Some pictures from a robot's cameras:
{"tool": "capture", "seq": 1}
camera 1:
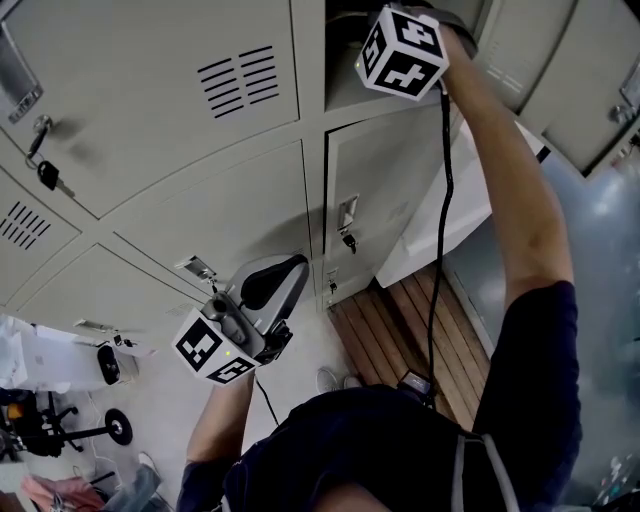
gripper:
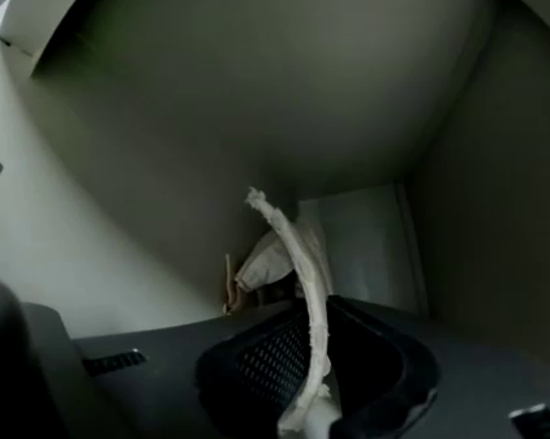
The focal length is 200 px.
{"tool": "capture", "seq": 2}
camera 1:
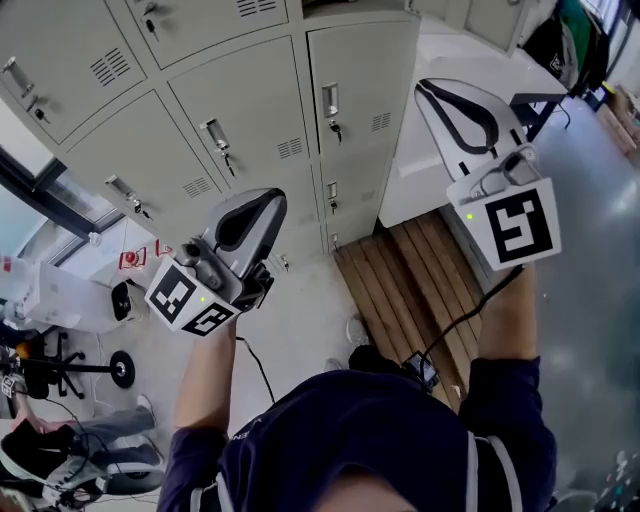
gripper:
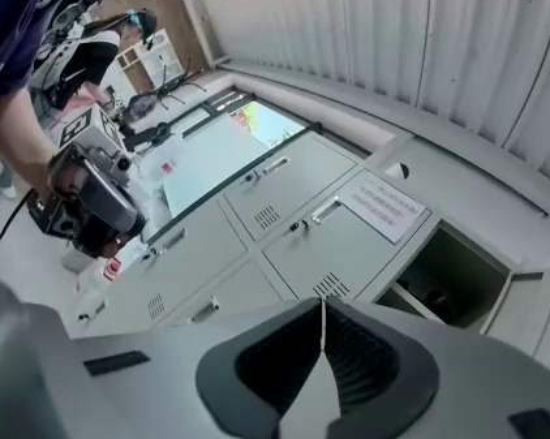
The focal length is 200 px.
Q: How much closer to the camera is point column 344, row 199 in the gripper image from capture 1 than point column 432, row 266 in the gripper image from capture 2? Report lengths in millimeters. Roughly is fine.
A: 231 mm
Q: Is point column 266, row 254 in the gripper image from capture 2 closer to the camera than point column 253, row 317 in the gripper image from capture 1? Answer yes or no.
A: No
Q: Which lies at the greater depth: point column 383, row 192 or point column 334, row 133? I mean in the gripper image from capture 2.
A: Point column 334, row 133
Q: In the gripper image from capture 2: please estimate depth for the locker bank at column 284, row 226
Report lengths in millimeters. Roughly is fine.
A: 580 mm
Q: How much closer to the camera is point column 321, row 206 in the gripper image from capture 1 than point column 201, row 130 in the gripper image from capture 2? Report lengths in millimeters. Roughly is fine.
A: 2633 mm
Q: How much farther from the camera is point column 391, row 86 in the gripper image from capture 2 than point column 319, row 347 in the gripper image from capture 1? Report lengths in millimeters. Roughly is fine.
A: 1128 mm
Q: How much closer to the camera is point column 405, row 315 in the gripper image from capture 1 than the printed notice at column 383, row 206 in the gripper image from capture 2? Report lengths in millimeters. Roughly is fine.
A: 426 mm
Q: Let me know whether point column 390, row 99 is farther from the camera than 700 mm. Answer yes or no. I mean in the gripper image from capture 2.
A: Yes
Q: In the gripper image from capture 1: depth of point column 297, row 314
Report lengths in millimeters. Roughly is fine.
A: 98 mm
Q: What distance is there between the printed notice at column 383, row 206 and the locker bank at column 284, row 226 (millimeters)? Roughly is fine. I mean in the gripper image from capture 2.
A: 294 mm
